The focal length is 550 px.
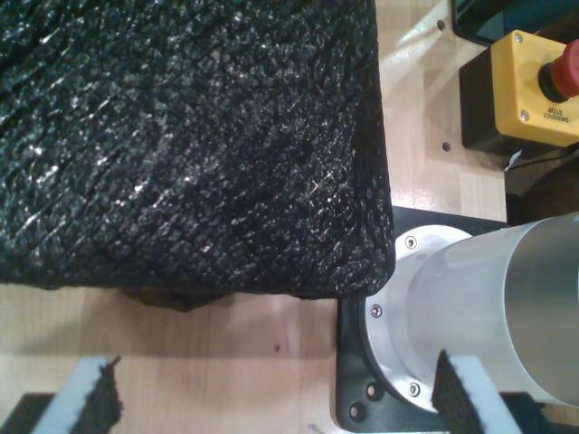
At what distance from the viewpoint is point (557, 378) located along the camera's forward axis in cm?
23.1

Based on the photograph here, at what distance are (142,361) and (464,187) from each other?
0.26 meters

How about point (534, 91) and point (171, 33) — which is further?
point (534, 91)

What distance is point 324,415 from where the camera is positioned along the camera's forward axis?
339mm

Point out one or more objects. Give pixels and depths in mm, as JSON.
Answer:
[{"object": "desk", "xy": [227, 344], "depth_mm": 324}]

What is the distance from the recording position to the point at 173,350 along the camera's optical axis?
31.2 centimetres

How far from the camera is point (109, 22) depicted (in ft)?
0.75

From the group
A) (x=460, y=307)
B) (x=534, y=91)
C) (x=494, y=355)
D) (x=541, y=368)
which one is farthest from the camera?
(x=534, y=91)

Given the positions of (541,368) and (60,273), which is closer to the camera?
(60,273)

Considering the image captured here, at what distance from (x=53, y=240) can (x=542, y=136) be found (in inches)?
12.84

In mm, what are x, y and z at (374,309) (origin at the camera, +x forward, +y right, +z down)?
(346, 52, 55)

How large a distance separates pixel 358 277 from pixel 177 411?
5.27 inches

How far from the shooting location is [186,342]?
315 millimetres

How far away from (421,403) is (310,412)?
6.8cm

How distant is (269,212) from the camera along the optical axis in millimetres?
238

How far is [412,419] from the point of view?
13.35 inches

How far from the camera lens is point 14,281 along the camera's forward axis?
0.20 metres

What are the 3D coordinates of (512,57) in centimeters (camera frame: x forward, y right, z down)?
(37.6, 15.0, -11.1)
